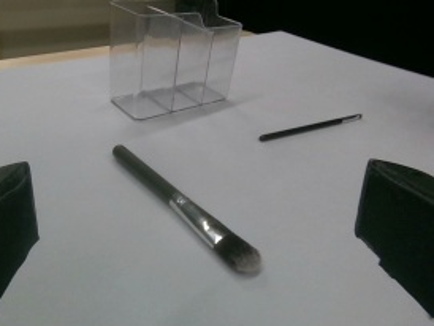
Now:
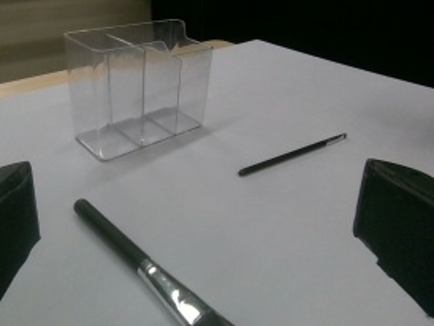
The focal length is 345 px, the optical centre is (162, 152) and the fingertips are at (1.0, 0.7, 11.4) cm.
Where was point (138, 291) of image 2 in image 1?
[170, 221]
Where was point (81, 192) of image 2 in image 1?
[118, 141]
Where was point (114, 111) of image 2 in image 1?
[150, 76]
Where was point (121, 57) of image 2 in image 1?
[161, 26]
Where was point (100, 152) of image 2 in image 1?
[134, 113]
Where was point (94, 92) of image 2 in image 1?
[134, 57]
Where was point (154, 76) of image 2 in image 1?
[187, 53]
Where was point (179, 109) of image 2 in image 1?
[206, 85]
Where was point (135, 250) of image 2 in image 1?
[167, 186]
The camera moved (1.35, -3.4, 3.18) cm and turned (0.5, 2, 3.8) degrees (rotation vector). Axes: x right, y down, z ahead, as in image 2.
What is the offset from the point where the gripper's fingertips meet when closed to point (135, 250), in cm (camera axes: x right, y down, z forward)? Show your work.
Same point in image 1: (167, 186)
Lens distortion: small
Without the rotation = (167, 186) rotated by (-0.5, -2, -3.8) degrees = (157, 189)
Shift in y = 189 - 250 = -61 px
Pixels from centre = 189 - 152 = 37 px
Depth = (focal length × move down - pixels from centre × move ahead) / shift = (345 × (-3.4) - 37 × 3.18) / (-61) = (-1173 - 117.66) / (-61) = -1290.66 / (-61) = 21.2 cm
Right of the camera = (x - centre x) × depth / focal length = (135 - 162) × 21.2 / 345 = -1.7 cm
Down from the camera = (y - centre y) × depth / focal length = (250 - 152) × 21.2 / 345 = 6.0 cm
Offset = (right, down, depth) - fingertips = (-1.7, 6.0, 21.2) - (1.0, 0.7, 11.4) = (-2.7, 5.3, 9.8) cm
Between the fingers? no
